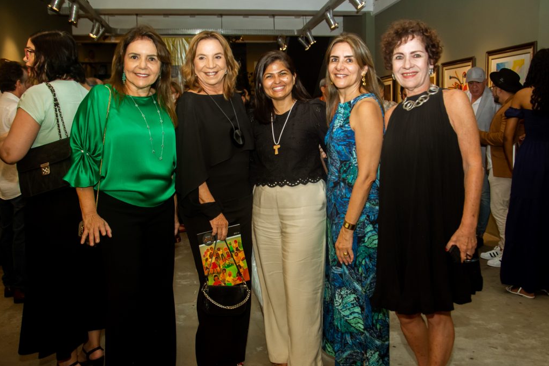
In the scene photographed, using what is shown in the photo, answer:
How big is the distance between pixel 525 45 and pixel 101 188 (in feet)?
16.2

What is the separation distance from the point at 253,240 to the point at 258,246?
0.08m

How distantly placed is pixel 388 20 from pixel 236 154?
22.7 ft

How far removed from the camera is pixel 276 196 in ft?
8.04

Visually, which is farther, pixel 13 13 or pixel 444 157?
pixel 13 13

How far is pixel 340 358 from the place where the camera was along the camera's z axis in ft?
7.98

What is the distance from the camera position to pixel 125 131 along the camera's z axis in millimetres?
2103

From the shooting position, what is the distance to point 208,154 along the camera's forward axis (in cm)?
238

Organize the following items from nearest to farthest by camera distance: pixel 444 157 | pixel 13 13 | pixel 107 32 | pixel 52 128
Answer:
pixel 444 157 → pixel 52 128 → pixel 13 13 → pixel 107 32

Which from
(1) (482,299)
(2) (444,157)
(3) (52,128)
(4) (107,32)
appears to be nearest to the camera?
(2) (444,157)

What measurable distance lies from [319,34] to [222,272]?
9.82m

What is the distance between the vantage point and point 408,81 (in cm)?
199

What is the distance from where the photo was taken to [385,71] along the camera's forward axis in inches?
345

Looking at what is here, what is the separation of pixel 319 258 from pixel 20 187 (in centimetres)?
165

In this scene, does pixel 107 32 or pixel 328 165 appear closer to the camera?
pixel 328 165

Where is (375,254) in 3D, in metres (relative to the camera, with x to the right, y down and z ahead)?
(0.52, 0.37, 2.30)

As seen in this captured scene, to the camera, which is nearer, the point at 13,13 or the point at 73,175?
the point at 73,175

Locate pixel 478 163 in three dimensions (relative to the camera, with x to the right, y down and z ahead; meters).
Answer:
(0.85, -0.08, 1.86)

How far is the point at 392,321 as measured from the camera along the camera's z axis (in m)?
3.38

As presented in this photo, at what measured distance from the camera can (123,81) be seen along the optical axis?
2.20 meters

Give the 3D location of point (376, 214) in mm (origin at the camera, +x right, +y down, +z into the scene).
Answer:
(524, 163, 2289)

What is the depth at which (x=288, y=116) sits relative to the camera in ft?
8.25

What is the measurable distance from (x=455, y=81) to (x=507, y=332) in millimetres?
4329
